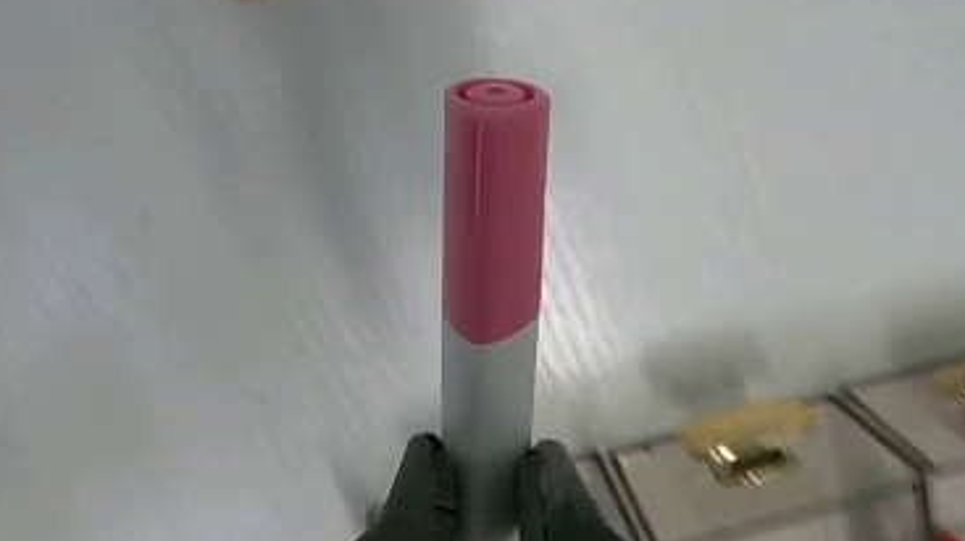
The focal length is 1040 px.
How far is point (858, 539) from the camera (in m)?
0.359
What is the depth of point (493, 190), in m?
0.119
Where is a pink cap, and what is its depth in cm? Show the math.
Pixel: (495, 116)
Edge pixels: (488, 343), (499, 80)
Size in the image = √((499 - 488)² + (343 - 80)²) = 263 px
Physical size ≈ 3.2 cm
Depth = focal length × physical size / size in the image = 1040 × 3.2 / 263 = 12.7 cm
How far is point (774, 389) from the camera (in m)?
0.342
